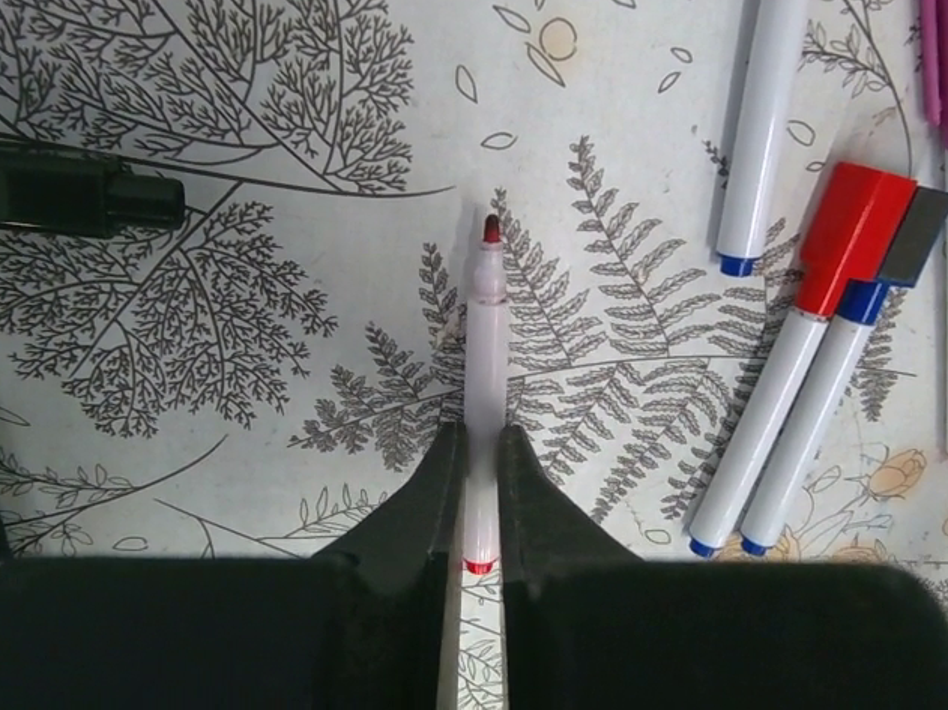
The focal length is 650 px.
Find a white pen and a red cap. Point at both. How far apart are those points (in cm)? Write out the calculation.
White pen: at (489, 297), depth: about 13.3 cm
Red cap: at (864, 200), depth: about 13.7 cm
Difference in the image plane: about 8.3 cm
Depth difference = 13.7 - 13.3 = 0.4 cm
Distance = sqrt(difference in the image plane^2 + depth difference^2) = sqrt(8.3^2 + 0.4^2) = 8.3 cm
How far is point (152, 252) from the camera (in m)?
0.121
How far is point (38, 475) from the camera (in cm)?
13.4
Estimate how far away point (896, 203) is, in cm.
13.8
